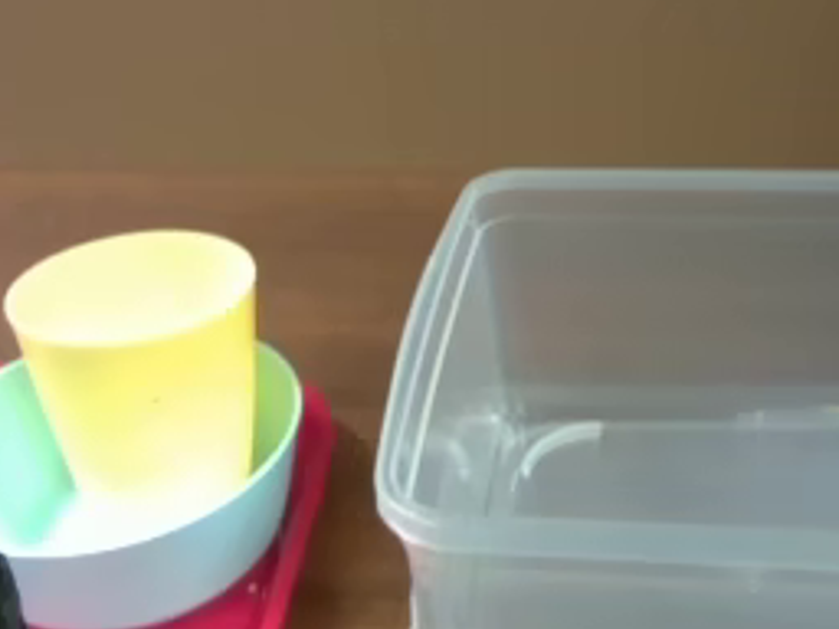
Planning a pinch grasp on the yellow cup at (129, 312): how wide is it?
approximately 6.5 cm
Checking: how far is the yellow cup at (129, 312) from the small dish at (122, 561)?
approximately 7.7 cm
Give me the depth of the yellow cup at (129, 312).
approximately 33.6 cm
